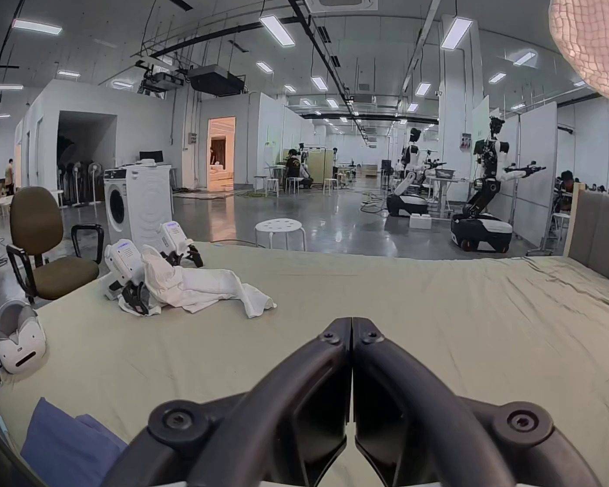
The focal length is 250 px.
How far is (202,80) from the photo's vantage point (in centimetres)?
550.4

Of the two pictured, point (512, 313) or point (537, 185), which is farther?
point (537, 185)

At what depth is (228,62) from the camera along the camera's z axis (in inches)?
227.44

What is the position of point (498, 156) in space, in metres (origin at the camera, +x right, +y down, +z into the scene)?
(1.969, -0.857, 1.869)

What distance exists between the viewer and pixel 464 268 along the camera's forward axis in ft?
2.732

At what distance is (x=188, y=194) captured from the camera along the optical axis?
258.29 inches

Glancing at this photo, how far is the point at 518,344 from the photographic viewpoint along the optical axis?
39.0cm

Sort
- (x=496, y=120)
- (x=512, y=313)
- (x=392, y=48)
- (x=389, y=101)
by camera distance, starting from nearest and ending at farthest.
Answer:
(x=512, y=313), (x=496, y=120), (x=392, y=48), (x=389, y=101)

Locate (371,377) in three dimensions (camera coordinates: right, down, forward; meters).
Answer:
(0.022, 0.050, 0.080)

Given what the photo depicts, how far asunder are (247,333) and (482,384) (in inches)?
19.79

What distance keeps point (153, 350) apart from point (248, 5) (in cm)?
599.7

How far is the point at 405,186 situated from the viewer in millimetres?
3851

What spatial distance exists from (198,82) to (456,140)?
278.48 inches

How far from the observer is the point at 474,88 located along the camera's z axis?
13.512 ft

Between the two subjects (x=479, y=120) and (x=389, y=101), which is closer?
(x=479, y=120)

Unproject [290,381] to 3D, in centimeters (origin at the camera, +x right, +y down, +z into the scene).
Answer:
(-0.6, 4.3, 7.1)

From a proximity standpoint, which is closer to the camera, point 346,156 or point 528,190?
point 528,190

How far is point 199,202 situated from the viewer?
18.021ft

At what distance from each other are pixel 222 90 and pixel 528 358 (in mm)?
8108

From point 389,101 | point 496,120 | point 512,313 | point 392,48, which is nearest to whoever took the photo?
point 512,313

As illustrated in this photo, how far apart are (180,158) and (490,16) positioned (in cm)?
920.7

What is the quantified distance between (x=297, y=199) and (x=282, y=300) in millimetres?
5084

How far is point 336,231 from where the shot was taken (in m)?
3.266
